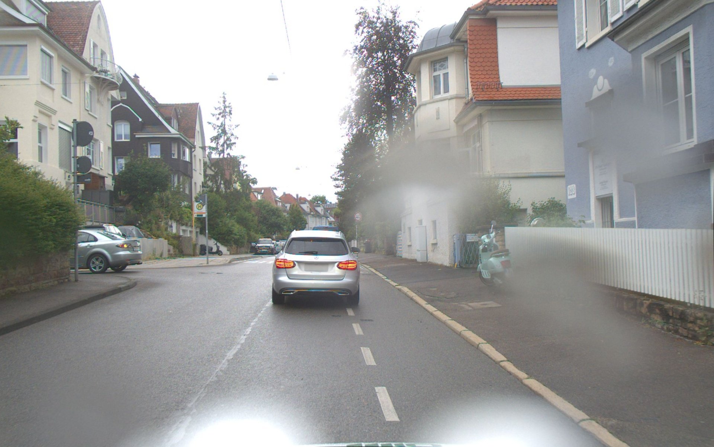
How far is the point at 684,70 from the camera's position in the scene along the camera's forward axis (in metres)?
9.34

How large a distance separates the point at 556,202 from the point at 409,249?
1024 centimetres

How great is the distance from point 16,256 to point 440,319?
26.5ft

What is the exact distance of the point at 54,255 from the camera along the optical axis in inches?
538

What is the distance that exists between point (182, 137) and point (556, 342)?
5707 cm

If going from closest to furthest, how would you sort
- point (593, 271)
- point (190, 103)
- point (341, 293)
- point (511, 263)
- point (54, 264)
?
point (593, 271) < point (341, 293) < point (511, 263) < point (54, 264) < point (190, 103)

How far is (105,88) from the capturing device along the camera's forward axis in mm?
39021

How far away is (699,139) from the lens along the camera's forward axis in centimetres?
868

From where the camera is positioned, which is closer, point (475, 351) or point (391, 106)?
point (475, 351)

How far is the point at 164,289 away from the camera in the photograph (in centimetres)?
1428

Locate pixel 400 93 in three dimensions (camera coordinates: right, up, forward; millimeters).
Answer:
(2080, 6605, 33039)

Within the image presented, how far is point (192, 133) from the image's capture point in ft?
219

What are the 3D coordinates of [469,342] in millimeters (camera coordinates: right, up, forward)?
(1442, -1581, 8154)

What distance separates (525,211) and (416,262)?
4.85m

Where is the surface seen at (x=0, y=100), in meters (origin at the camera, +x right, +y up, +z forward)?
(-17.50, 5.50, 29.03)

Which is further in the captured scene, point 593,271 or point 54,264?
point 54,264

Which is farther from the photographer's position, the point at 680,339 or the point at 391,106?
the point at 391,106

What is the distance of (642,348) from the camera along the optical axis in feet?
22.7

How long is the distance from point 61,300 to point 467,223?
12.9 metres

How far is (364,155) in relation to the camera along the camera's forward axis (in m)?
33.0

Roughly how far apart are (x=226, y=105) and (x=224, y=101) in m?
0.50

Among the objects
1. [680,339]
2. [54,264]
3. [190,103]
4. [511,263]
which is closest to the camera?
[680,339]

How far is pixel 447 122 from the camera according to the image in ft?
80.7
